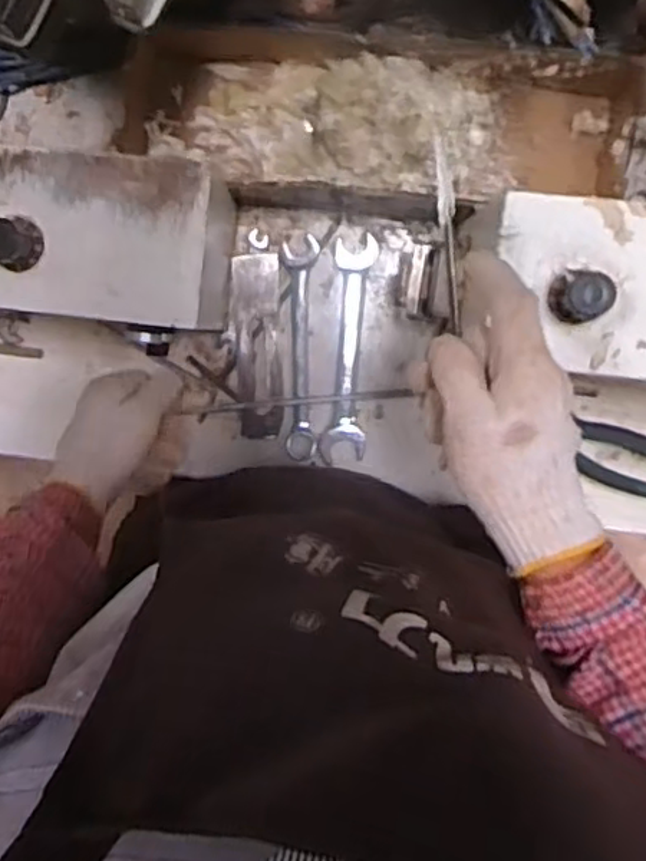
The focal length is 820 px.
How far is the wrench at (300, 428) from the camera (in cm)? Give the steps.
Opposite edges: (300, 236), (300, 461)
Actual span parallel to the image plane ≈ 21.9 cm
Span in the image = 461 - 236 = 225 px
Distance from the camera = focal length * actual span / span in the image = 820 * 21.9 / 225 = 79.8 cm
